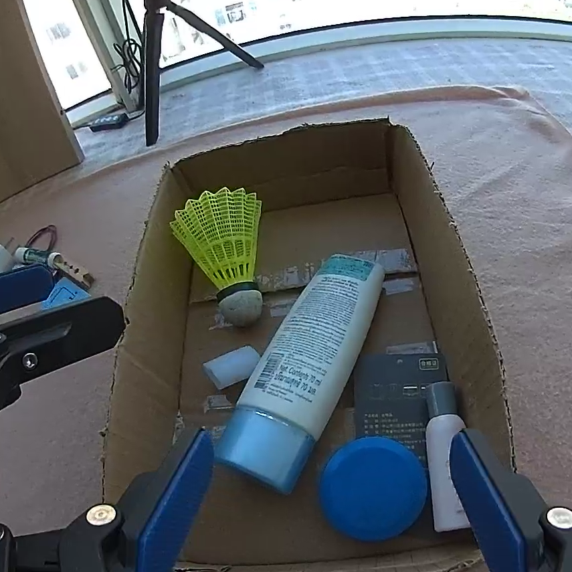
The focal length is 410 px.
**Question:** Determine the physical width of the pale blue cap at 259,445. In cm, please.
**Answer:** The breadth of the pale blue cap at 259,445 is about 4.1 centimeters.

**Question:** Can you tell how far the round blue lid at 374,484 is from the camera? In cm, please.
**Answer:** In camera coordinates, the round blue lid at 374,484 has a depth of 17.7 centimeters.

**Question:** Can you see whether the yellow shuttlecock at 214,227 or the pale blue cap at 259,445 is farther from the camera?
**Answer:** Of the yellow shuttlecock at 214,227 and the pale blue cap at 259,445, the one with the larger depth is the yellow shuttlecock.

